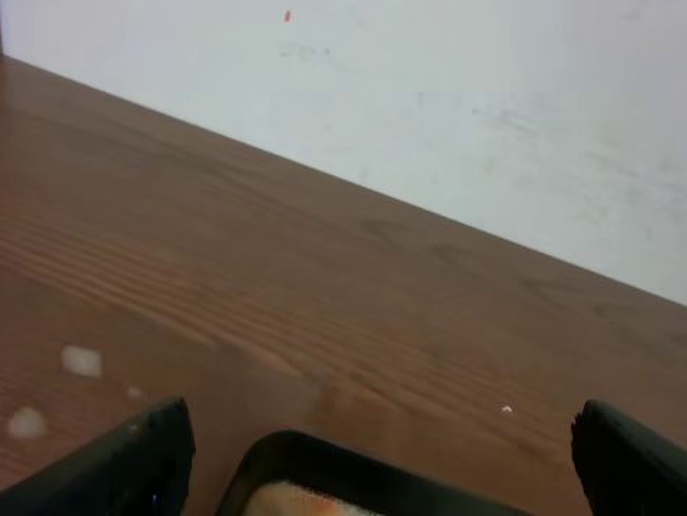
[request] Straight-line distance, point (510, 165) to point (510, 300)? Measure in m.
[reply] 0.173 m.
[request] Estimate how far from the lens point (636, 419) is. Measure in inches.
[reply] 14.7 in.
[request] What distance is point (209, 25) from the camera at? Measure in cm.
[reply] 53.8 cm.
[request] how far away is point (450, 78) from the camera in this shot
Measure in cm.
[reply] 51.3 cm.
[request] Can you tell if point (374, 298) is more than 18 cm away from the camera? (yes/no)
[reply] Yes.
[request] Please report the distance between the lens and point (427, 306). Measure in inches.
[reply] 16.8 in.
